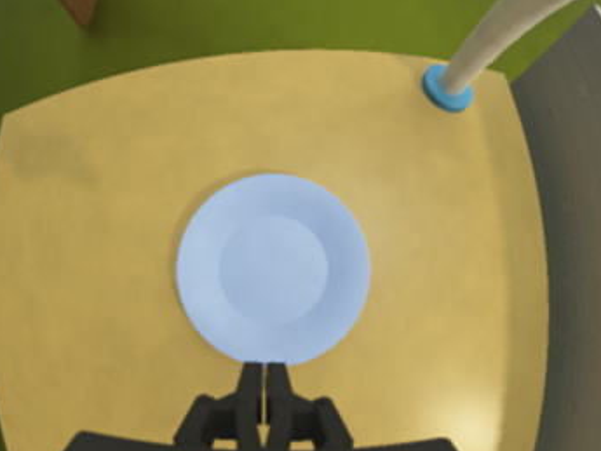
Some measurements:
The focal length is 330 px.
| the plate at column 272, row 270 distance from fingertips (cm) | 27.3 |
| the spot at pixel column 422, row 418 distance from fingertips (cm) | 37.4 |
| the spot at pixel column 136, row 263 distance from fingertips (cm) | 34.2 |
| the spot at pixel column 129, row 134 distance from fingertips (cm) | 44.9 |
